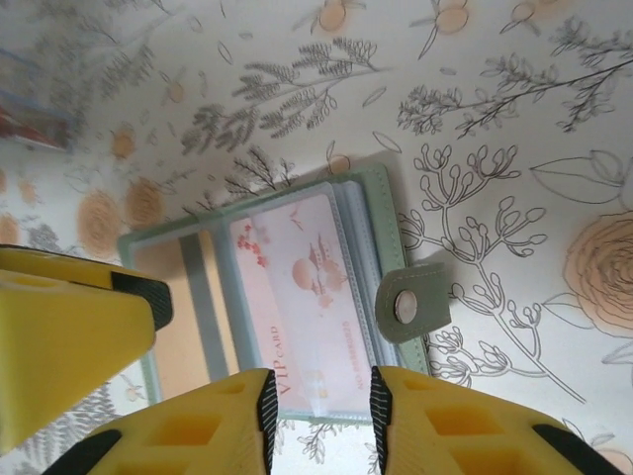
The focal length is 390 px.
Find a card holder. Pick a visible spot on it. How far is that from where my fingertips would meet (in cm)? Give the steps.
Where the fingertips would meet: pixel (324, 384), depth ≈ 9.3 cm
Card holder: pixel (287, 281), depth ≈ 17.2 cm
Forward = object depth − fingertip depth = 17.2 − 9.3 = 7.9 cm
Right of the fingertips ≈ -1.5 cm
Down from the fingertips ≈ -1.6 cm
Total distance = √(forward² + right² + down²) = √(7.9² + (-1.5)² + (-1.6)²) = 8.2 cm
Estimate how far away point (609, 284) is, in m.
0.123
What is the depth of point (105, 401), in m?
0.246
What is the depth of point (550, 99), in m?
0.125
